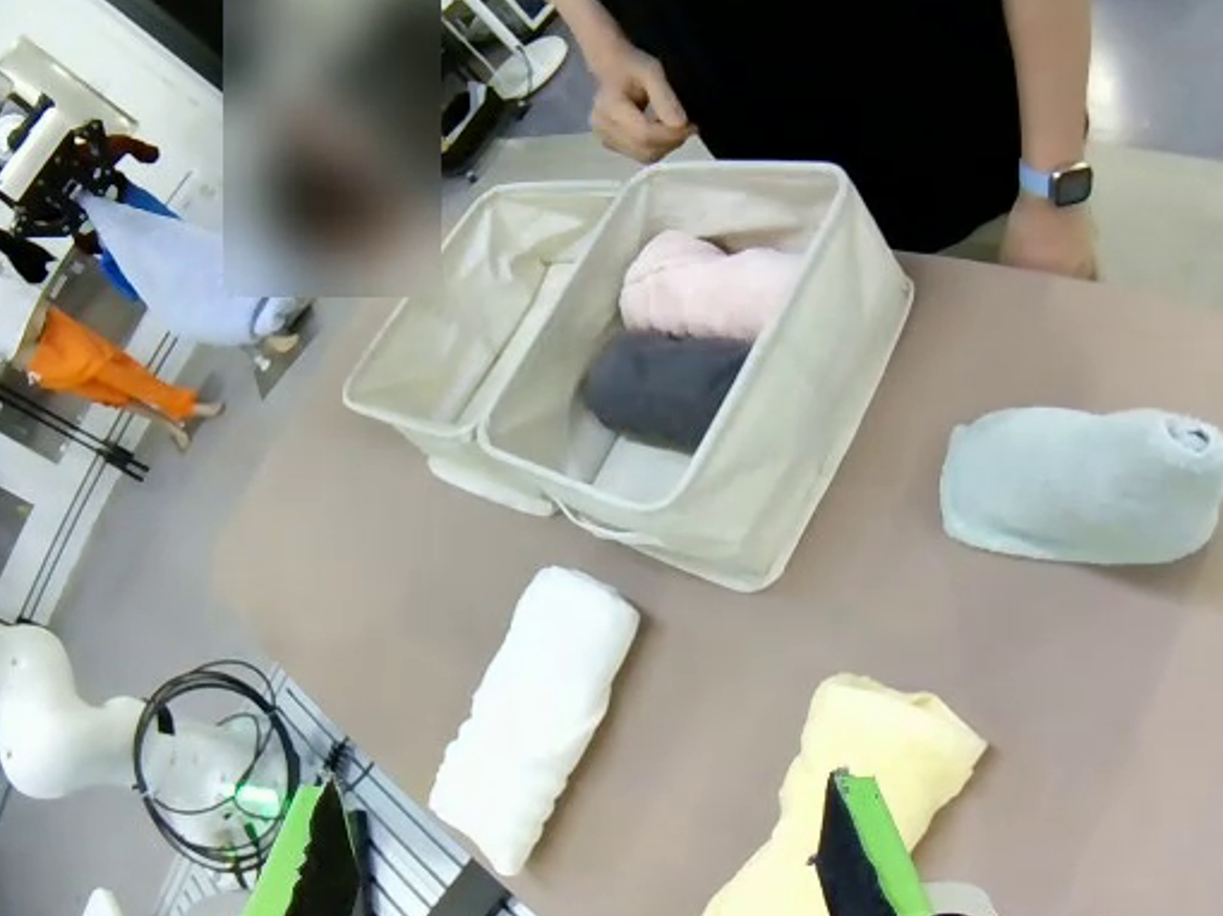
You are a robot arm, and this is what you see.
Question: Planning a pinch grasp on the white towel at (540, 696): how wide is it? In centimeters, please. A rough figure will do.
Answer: Around 9 cm

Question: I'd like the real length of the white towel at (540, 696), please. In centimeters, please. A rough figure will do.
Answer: Around 21 cm

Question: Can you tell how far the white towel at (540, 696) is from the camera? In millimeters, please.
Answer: Around 610 mm

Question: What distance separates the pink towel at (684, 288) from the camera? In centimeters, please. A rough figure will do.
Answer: Around 62 cm

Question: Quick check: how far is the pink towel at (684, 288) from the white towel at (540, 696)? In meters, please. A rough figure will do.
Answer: Around 0.31 m

